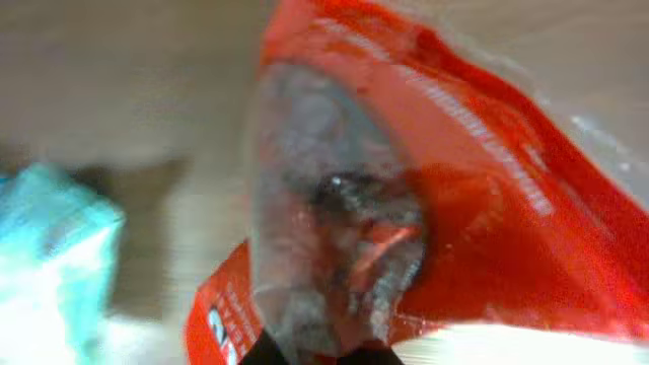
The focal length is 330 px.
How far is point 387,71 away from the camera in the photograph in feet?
0.573

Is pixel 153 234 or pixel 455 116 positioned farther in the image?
pixel 153 234

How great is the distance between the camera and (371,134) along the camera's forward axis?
0.183 meters

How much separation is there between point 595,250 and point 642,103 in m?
0.079

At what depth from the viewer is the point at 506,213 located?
18.2 cm

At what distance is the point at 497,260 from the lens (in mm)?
189

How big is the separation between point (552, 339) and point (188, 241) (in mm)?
230

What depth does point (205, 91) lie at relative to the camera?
177mm

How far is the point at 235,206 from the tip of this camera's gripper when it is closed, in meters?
0.112

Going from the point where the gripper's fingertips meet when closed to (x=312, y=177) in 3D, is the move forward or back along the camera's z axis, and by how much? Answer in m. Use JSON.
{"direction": "forward", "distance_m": 0.082}

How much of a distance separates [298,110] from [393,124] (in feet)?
0.174

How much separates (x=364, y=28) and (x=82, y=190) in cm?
19.1

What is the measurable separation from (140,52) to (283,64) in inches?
3.00

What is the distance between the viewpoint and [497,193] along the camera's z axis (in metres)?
0.180

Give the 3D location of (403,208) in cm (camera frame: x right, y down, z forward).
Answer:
(4.6, 1.5, 18.7)

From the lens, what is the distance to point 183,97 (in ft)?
0.587

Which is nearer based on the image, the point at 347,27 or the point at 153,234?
the point at 347,27

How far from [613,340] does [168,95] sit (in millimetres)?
292

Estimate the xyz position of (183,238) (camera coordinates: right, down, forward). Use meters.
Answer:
(-0.085, 0.035, 0.202)

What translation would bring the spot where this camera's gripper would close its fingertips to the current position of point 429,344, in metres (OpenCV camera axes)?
(0.068, 0.068, 0.111)

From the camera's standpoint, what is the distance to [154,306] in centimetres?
21.7

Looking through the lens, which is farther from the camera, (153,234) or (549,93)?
(153,234)

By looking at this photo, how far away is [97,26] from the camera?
6.81 inches

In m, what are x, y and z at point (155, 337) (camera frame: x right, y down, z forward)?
(-0.114, 0.107, 0.223)

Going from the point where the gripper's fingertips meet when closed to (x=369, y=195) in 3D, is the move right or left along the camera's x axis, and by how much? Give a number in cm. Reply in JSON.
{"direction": "right", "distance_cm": 2.7}
